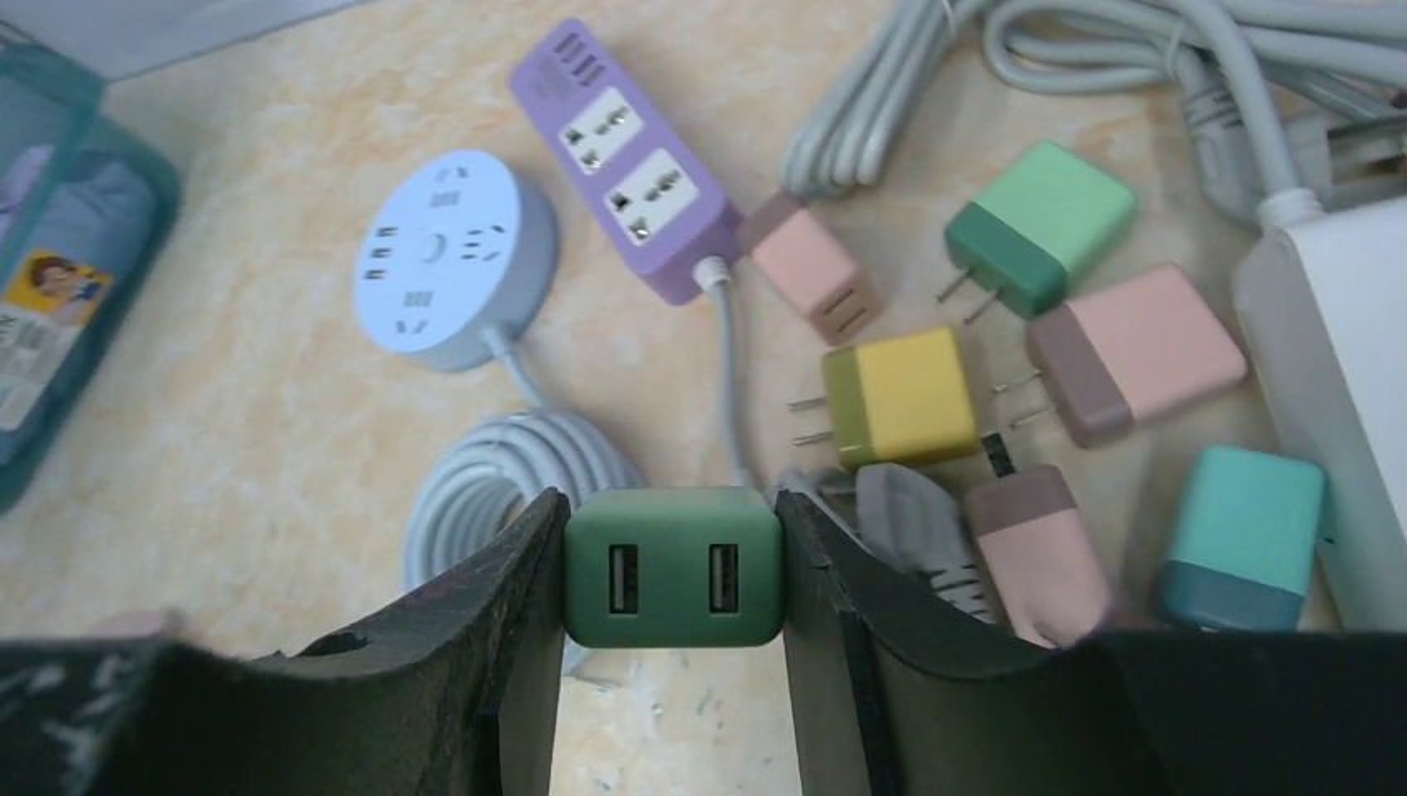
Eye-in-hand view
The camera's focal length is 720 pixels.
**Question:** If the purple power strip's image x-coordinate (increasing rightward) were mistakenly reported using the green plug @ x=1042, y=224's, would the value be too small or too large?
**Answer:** too large

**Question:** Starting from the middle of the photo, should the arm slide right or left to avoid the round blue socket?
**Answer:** right

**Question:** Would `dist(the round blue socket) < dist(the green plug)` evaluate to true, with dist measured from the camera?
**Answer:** no

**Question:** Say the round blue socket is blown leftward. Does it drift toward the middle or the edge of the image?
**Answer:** the edge

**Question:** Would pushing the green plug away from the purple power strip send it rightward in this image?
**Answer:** yes

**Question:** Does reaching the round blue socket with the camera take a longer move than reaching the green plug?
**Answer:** yes

